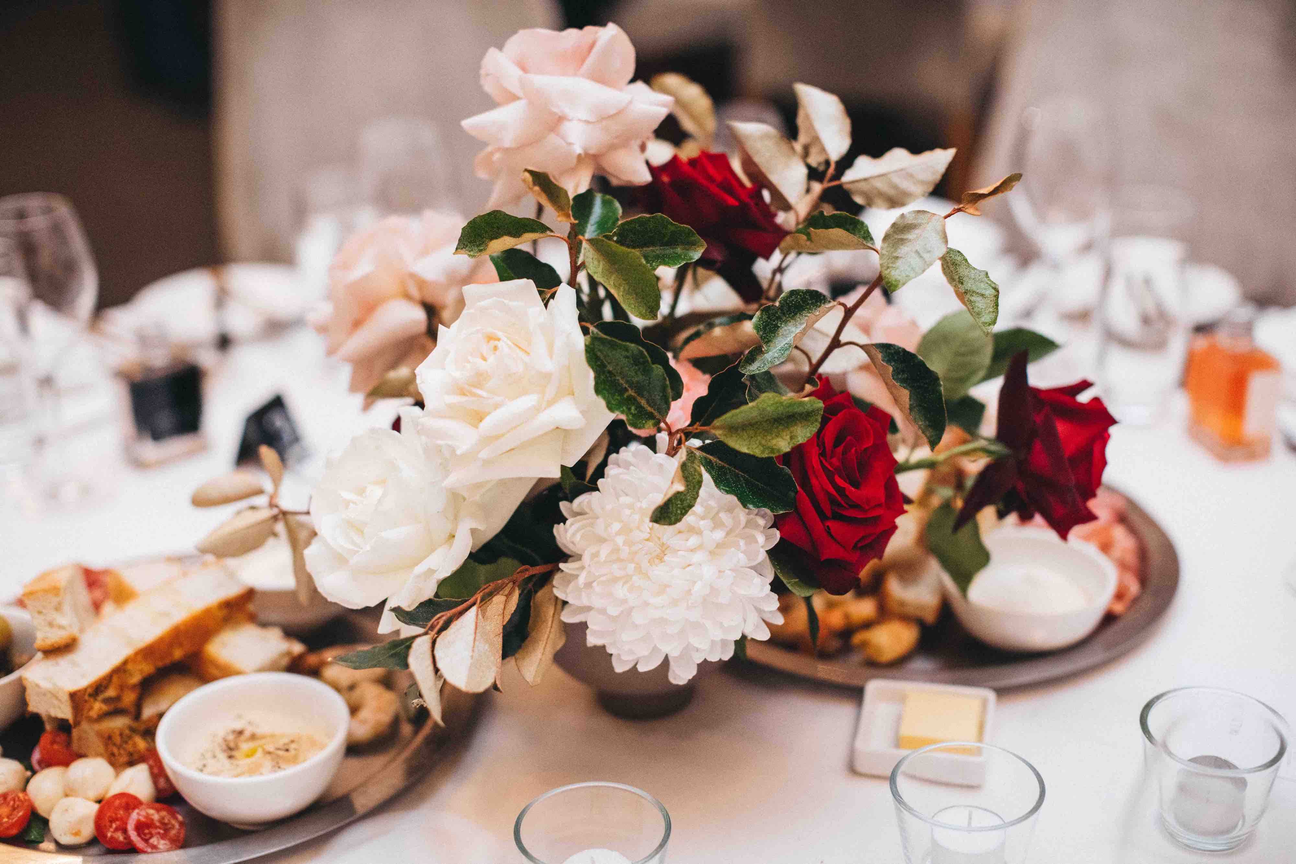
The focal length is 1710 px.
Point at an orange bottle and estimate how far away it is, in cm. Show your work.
Position in the image: (1233, 390)
Edge pixels: (1229, 314), (1238, 460)
Span in pixels = sqrt((1238 - 1229)**2 + (460 - 314)**2) = 146 px
True span ~ 10.2 cm
Depth = focal length * true span / span in pixels = 1710 * 10.2 / 146 = 119.5 cm
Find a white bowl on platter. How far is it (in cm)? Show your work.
Position in the image: (263, 787)
Edge pixels: (167, 768), (349, 722)
Span in pixels = sqrt((349 - 167)**2 + (768 - 722)**2) = 188 px
True span ~ 9.6 cm
Depth = focal length * true span / span in pixels = 1710 * 9.6 / 188 = 87.3 cm
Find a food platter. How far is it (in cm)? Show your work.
Position in the image: (996, 663)
Edge pixels: (751, 660), (1178, 586)
Span in pixels = sqrt((1178 - 751)**2 + (660 - 586)**2) = 433 px
True span ~ 24.8 cm
Depth = focal length * true span / span in pixels = 1710 * 24.8 / 433 = 97.9 cm
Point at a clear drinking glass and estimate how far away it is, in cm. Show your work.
Position in the image: (1145, 303)
Edge pixels: (1134, 422), (1155, 187)
Span in pixels = sqrt((1155 - 1134)**2 + (422 - 187)**2) = 236 px
True span ~ 17.9 cm
Depth = focal length * true span / span in pixels = 1710 * 17.9 / 236 = 129.7 cm
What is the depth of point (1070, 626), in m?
0.958
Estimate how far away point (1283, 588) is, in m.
1.040
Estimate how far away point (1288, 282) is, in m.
1.668
